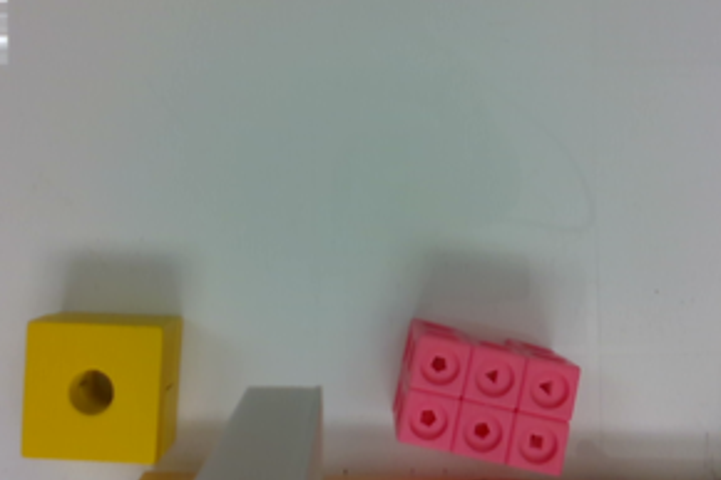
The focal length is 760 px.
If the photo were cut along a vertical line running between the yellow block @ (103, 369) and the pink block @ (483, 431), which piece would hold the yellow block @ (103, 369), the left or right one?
Left
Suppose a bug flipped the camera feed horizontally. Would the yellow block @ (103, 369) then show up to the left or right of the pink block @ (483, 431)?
Right
